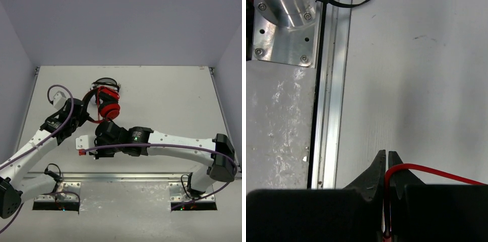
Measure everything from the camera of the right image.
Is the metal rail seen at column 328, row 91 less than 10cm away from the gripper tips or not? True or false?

false

